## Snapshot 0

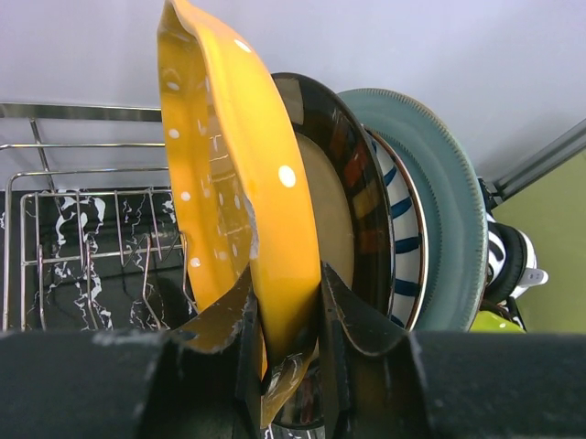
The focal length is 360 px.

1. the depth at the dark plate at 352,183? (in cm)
18.0cm
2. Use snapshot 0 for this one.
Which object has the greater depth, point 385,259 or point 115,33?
point 115,33
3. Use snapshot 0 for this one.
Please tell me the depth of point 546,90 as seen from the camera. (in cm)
42.0cm
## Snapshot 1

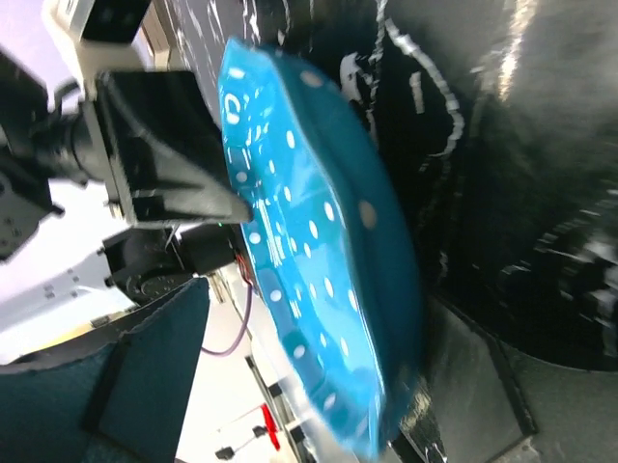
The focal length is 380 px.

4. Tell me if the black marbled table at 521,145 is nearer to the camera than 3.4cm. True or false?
false
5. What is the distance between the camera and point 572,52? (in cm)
6.9cm
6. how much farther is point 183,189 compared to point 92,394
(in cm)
18.3cm
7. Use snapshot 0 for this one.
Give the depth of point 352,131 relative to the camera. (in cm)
17.2cm
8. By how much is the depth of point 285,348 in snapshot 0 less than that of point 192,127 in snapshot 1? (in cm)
14.7cm
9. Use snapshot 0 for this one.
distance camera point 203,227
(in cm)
23.7cm
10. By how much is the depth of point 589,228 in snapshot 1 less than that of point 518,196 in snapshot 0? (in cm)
42.0cm
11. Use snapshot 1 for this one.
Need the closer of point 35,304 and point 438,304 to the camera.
point 438,304
